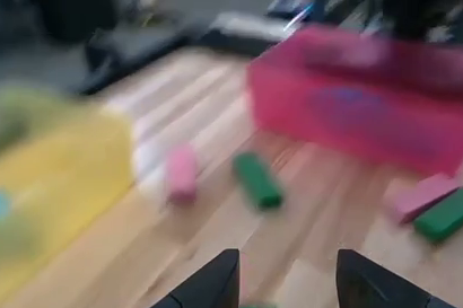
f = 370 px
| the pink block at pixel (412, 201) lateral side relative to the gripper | right |
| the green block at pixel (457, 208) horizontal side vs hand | right |
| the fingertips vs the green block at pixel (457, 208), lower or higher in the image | lower |
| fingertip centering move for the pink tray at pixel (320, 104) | right 0.052 m, up 0.023 m |
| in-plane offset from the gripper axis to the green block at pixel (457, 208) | right 0.163 m, down 0.056 m |
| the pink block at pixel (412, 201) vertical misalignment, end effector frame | down 0.054 m |
